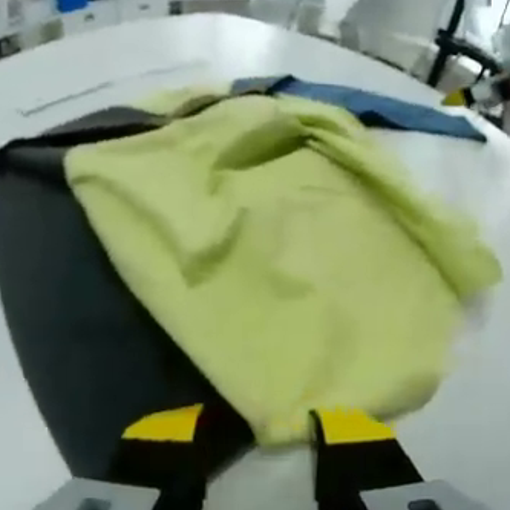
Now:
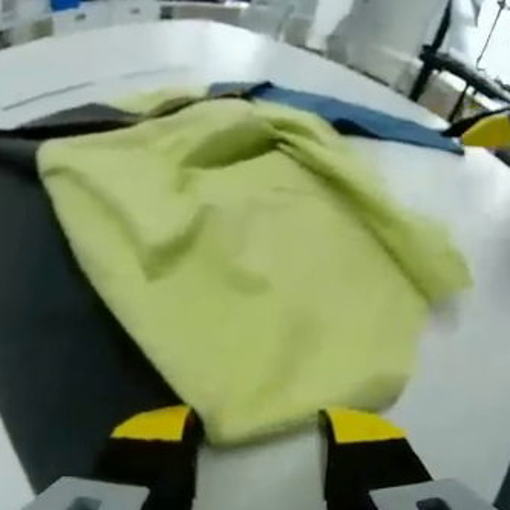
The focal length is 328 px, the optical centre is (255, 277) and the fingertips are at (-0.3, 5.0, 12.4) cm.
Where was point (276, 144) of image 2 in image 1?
[305, 141]
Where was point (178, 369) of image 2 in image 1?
[225, 377]
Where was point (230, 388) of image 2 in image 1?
[275, 394]
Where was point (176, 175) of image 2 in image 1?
[208, 178]
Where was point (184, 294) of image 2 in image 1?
[226, 300]
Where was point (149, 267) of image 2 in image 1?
[189, 272]
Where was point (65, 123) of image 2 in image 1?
[88, 128]
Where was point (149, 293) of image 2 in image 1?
[191, 299]
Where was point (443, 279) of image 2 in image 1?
[473, 275]
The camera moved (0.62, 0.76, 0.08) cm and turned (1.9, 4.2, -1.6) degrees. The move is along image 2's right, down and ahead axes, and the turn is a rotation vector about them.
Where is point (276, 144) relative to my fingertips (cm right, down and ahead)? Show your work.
In image 1: (305, 141)
Lens distortion: too large to triangulate
Depth ≈ 27.8 cm
Right of the camera ≈ 1.8 cm
Down from the camera ≈ -12.0 cm
From the fingertips = (right, down, depth) − fingertips = (1.8, -12.0, 27.8) − (-0.3, 5.0, 12.4) = (2.1, -17.0, 15.4) cm
Between the fingers? no
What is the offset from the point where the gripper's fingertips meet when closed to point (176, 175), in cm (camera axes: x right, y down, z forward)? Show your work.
In image 1: (208, 178)
Lens distortion: small
Without the rotation = (208, 178) rotated by (-1.9, -4.2, 1.6) degrees = (186, 187)
Shift in y = 187 − 175 = 12 px
Pixels from centre = 187 − 277 = -90 px
Depth = (focal length × move down − pixels from centre × move ahead) / shift = (328 × 0.76 − (-90) × 0.08) / 12 = (249.28 − (-7.2)) / 12 = 256.48 / 12 = 21.4 cm
Right of the camera ≈ -5.4 cm
Down from the camera ≈ -7.0 cm
From the fingertips = (right, down, depth) − fingertips = (-5.4, -7.0, 21.4) − (-0.3, 5.0, 12.4) = (-5.1, -12.0, 9.0) cm
Between the fingers? no
